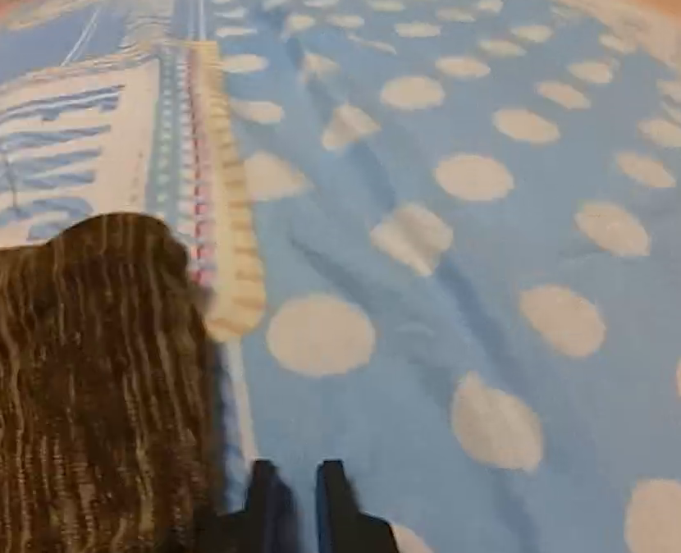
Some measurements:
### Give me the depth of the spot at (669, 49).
33.0 centimeters

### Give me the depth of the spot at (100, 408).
10.8 centimeters

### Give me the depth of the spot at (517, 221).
16.6 centimeters

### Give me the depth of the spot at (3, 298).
13.3 centimeters

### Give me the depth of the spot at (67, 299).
13.0 centimeters

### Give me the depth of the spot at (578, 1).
40.6 centimeters

